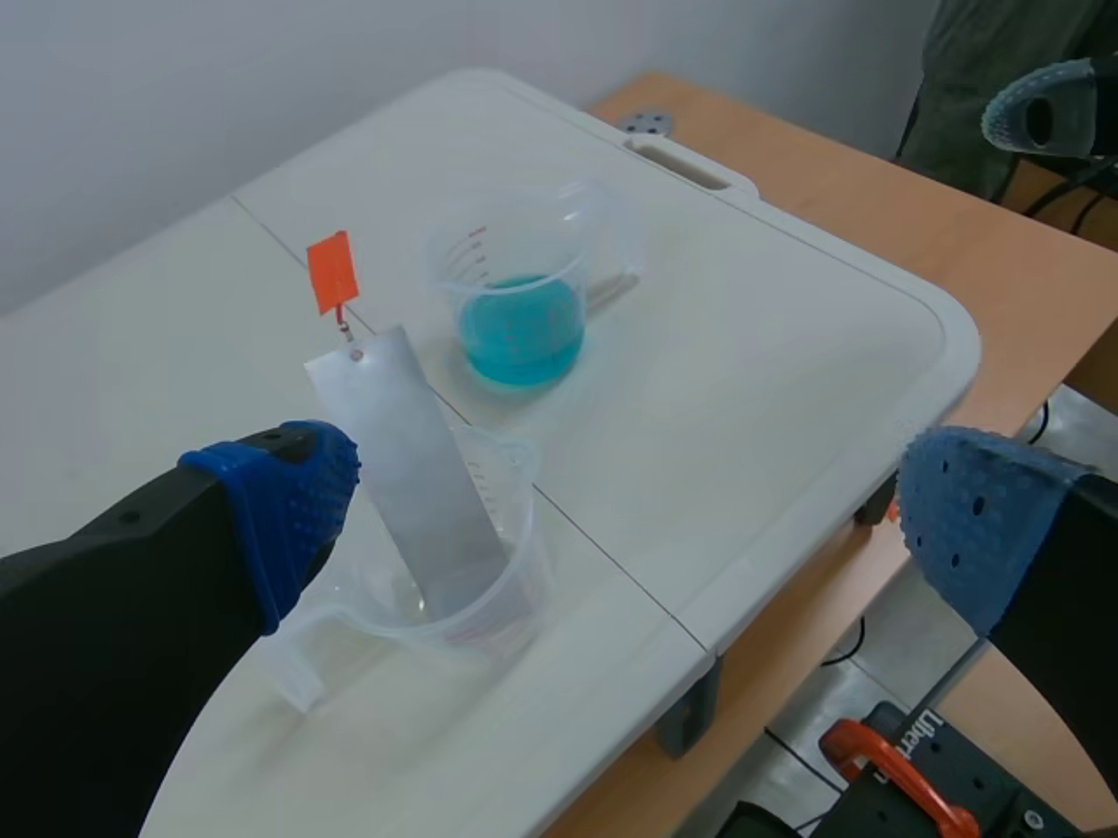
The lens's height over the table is thirty-three centimetres.
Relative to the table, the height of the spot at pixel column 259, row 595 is twenty-five centimetres.
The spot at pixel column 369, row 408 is fourteen centimetres above the table.
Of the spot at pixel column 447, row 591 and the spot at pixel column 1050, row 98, the spot at pixel column 1050, row 98 is higher.
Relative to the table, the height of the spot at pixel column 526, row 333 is five centimetres.
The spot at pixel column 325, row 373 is fifteen centimetres above the table.
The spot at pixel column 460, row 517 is nine centimetres above the table.
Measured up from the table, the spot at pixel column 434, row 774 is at zero centimetres.
